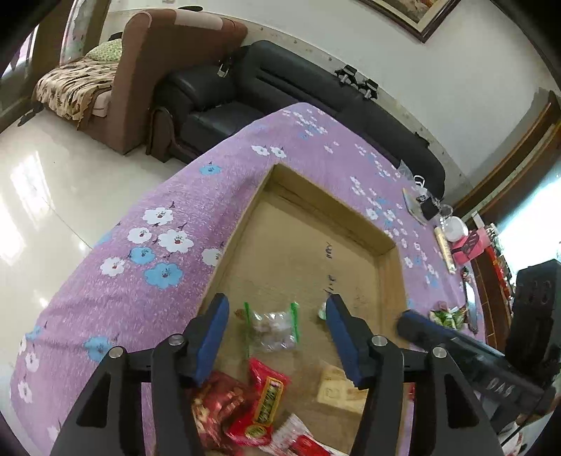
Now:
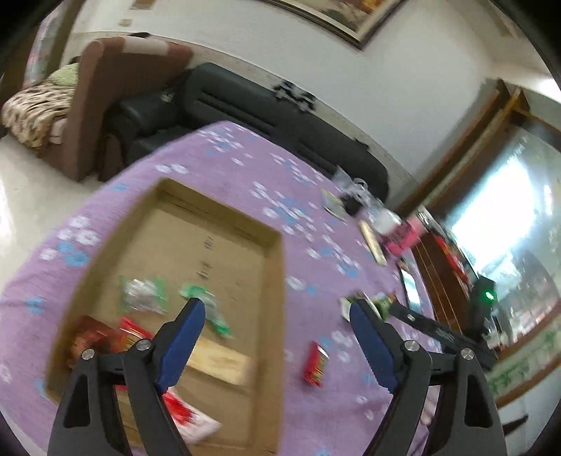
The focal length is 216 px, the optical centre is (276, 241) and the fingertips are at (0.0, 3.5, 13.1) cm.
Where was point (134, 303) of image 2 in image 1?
[268, 343]
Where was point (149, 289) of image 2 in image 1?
[285, 321]
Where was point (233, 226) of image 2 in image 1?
[346, 228]
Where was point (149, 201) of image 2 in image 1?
[260, 192]
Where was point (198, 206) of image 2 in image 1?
[311, 202]
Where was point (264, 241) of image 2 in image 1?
[375, 248]
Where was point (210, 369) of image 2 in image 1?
[347, 403]
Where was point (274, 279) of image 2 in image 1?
[391, 294]
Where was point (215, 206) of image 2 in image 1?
[332, 203]
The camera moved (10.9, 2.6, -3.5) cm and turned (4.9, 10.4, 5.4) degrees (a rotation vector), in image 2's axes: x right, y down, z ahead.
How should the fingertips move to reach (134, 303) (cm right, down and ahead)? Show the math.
Same point in image 1: (268, 343)
Lens distortion: too large to triangulate
Depth by eye ≈ 16.4 cm
Right of the camera ≈ -13.3 cm
Down from the camera ≈ 5.8 cm
From the fingertips = (right, down, depth) − fingertips = (-13.3, 5.8, 16.4) − (0.0, 3.5, 13.1) = (-13.3, 2.3, 3.3) cm
Would the fingertips close on that exact spot? no
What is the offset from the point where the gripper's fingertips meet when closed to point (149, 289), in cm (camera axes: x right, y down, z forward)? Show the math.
Same point in image 1: (285, 321)
Lens distortion: too large to triangulate
Depth by eye ≈ 18.0 cm
Right of the camera ≈ -12.4 cm
Down from the camera ≈ 4.7 cm
From the fingertips = (right, down, depth) − fingertips = (-12.4, 4.7, 18.0) − (0.0, 3.5, 13.1) = (-12.4, 1.2, 4.9) cm
Would the fingertips close on that exact spot? no
